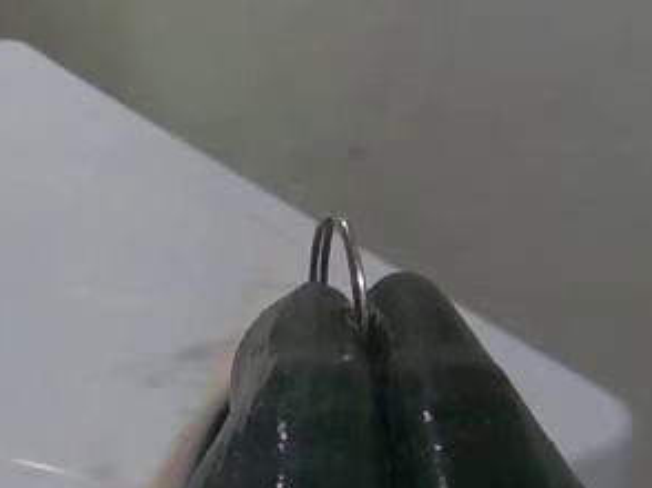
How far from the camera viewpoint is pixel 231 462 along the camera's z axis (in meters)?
0.065

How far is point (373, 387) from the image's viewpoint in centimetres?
7.4

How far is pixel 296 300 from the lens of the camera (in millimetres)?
98

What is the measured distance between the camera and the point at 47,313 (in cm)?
39.7

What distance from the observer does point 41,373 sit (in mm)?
349

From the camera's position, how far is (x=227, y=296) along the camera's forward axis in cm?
42.2

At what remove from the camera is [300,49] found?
0.938 metres

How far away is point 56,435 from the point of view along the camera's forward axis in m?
0.309

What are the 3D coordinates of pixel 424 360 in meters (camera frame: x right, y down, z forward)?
(0.008, 0.010, 0.076)

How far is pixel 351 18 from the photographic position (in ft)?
2.875
